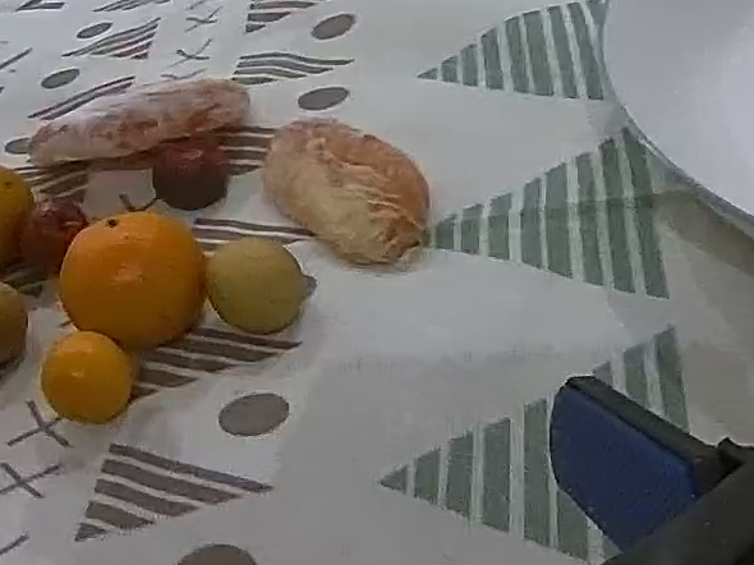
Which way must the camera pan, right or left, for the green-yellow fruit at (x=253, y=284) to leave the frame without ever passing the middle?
Right.
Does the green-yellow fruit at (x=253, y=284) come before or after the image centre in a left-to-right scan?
Before.
